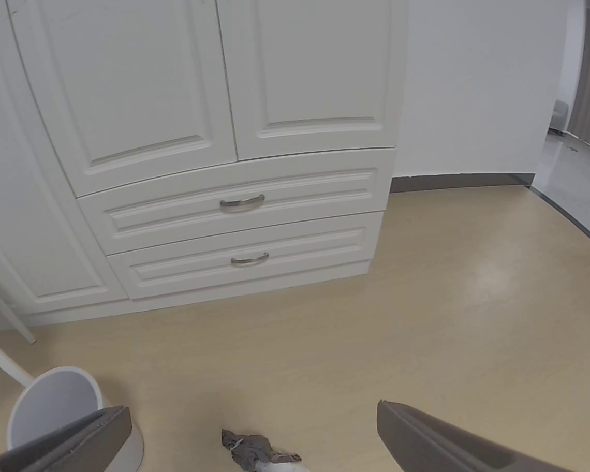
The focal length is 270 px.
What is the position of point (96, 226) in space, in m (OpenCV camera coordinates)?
(-0.493, -0.039, 0.564)

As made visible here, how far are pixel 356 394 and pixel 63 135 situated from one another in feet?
2.962

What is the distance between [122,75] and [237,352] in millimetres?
713

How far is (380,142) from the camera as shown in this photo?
0.654m

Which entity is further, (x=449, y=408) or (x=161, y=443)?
(x=449, y=408)

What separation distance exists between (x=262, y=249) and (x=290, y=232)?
9.1 cm

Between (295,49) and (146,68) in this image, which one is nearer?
(146,68)

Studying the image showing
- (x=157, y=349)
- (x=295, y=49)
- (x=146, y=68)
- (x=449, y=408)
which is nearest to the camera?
(x=146, y=68)

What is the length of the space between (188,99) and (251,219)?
0.321 metres

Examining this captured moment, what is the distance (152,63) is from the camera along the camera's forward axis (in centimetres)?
42.8

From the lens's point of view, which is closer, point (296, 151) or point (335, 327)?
point (296, 151)

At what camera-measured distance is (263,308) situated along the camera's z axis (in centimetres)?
81.0

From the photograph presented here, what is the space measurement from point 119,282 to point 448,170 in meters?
1.693

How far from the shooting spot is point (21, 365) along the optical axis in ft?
1.777

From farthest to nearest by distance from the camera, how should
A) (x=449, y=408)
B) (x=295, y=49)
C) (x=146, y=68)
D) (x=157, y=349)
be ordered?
(x=157, y=349) → (x=449, y=408) → (x=295, y=49) → (x=146, y=68)

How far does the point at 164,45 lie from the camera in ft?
1.368

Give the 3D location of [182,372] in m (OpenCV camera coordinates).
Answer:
(-0.295, 0.363, 0.617)

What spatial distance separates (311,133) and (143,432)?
2.667 ft

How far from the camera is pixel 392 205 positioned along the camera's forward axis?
1344 mm

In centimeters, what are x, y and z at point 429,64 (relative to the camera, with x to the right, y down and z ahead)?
(63.6, -79.2, 110.7)

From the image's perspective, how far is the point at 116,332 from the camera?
0.705 m

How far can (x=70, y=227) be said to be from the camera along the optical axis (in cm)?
54.1

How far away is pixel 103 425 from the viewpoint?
52 millimetres
